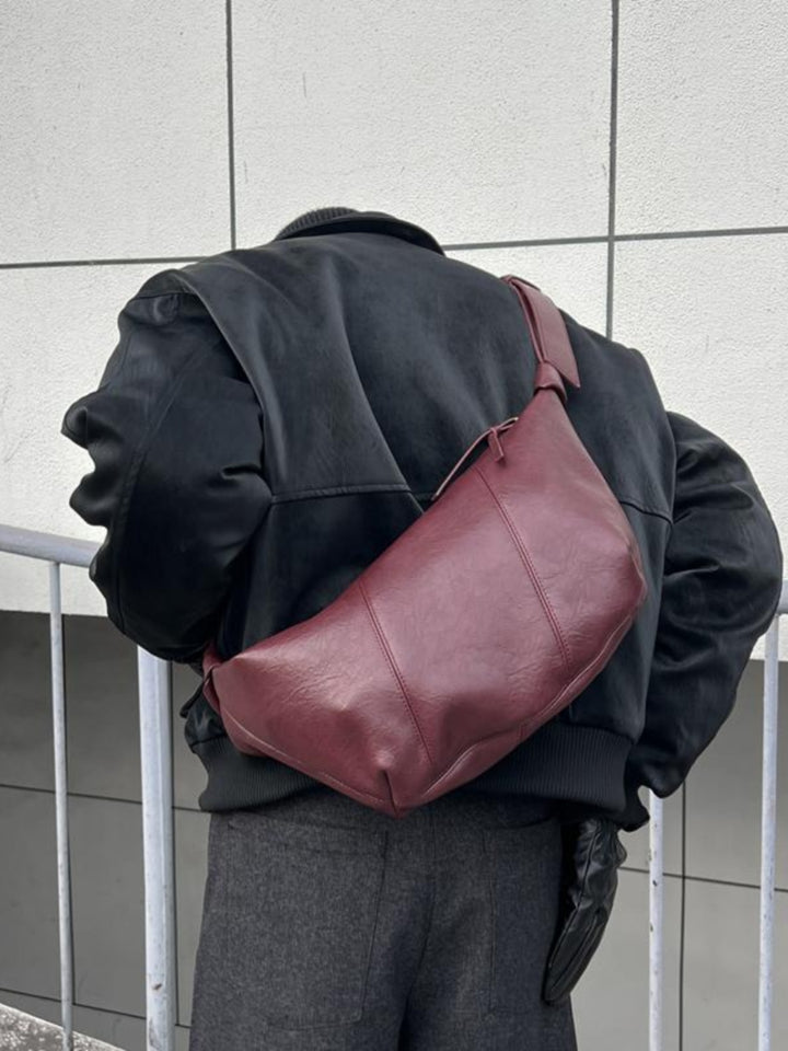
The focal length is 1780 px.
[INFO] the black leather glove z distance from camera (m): 1.72
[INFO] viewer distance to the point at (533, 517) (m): 1.52
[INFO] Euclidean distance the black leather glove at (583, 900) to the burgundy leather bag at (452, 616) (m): 0.38
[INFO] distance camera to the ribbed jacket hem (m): 1.62
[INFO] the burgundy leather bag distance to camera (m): 1.50
